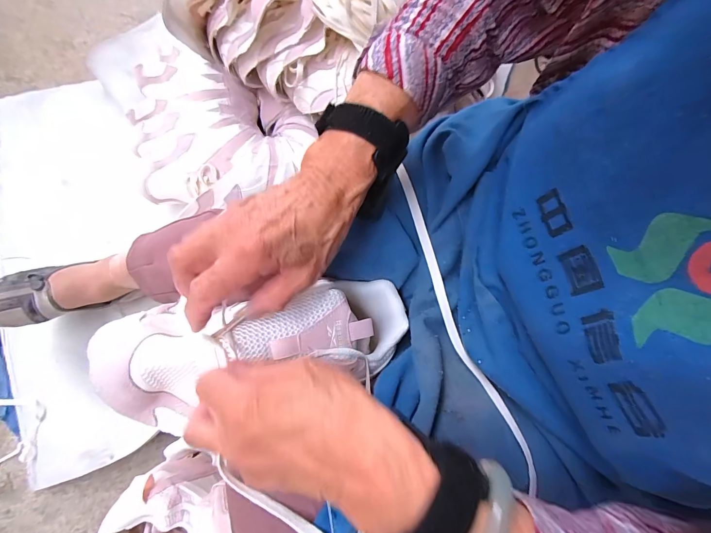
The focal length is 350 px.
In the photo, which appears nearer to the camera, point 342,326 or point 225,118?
point 342,326

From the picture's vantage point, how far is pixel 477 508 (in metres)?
0.162

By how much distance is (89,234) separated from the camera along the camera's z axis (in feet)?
2.289

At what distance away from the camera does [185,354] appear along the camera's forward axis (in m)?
0.261

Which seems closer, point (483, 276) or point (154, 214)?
point (483, 276)

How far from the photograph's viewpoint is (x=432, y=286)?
0.324 m

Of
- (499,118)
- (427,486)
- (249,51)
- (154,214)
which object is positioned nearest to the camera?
(427,486)

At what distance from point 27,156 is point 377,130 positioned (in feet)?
2.798

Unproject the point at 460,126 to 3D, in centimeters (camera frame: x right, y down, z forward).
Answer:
(10.1, -13.4, 33.8)

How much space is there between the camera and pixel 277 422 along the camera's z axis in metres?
0.179

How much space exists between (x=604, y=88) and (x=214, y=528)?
0.473 meters

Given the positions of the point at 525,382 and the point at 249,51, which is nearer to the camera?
the point at 525,382

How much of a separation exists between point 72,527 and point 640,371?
809 mm

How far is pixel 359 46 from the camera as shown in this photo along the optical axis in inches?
19.22

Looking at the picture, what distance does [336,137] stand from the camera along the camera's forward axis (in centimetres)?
23.6

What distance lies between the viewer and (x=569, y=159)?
214mm

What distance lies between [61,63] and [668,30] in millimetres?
1076

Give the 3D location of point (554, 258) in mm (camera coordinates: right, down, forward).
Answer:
(132, -5, 234)

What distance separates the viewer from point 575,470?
26.9 centimetres

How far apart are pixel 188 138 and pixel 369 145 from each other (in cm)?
48.2

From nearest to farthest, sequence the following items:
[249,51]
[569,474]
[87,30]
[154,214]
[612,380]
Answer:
[612,380], [569,474], [249,51], [154,214], [87,30]

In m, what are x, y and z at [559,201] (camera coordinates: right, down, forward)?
(0.132, -0.042, 0.228)

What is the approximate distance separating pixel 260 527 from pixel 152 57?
2.806 ft
